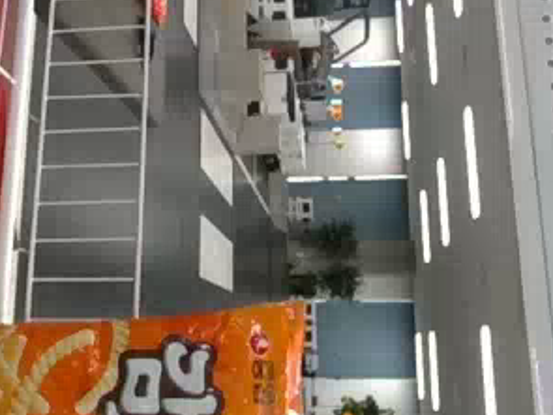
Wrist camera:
the spot at (79,376) distance to camera = 41.1 cm.
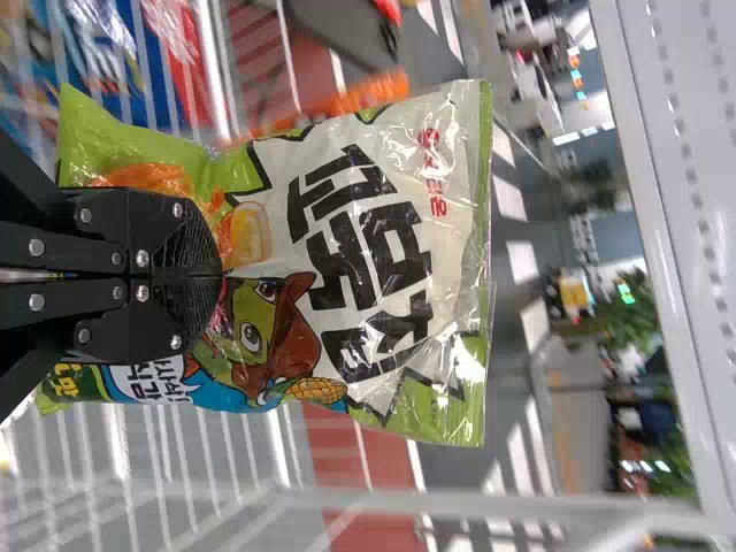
the spot at (677,184) distance to camera = 25.7 cm.
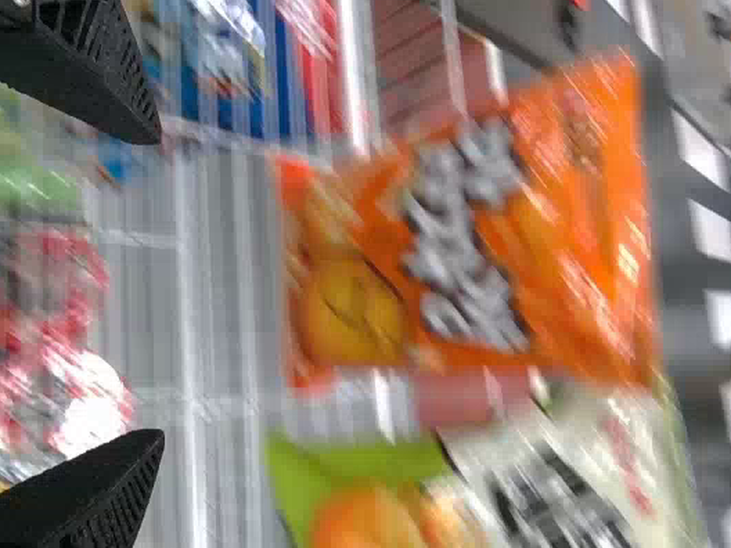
the spot at (464,162) distance to camera = 28.4 cm.
